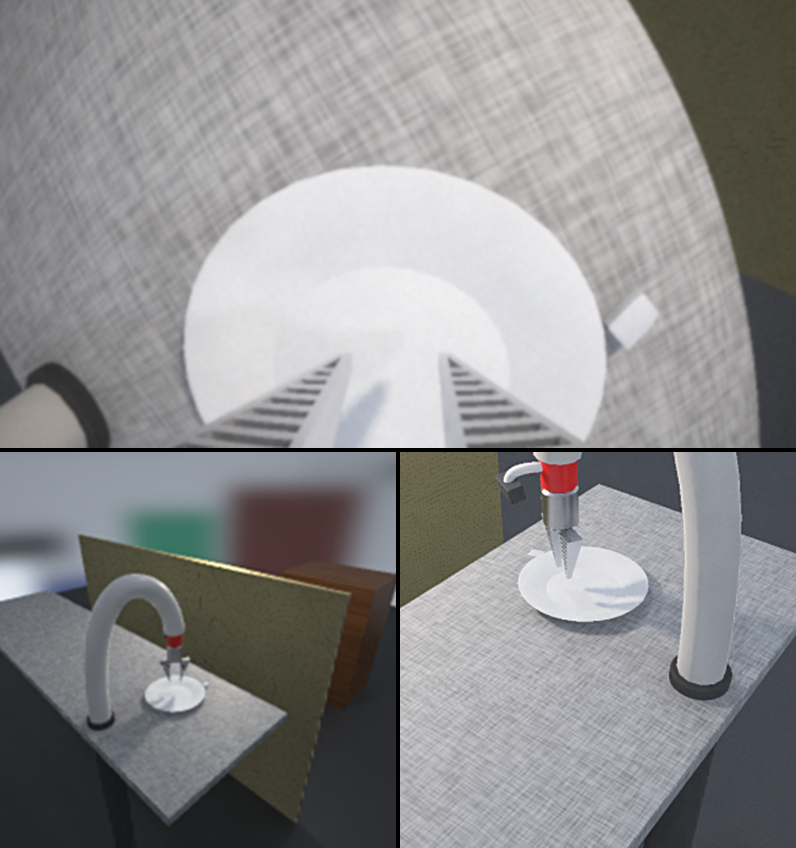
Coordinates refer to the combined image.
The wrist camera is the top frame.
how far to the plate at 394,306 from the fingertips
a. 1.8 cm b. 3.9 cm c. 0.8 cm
b
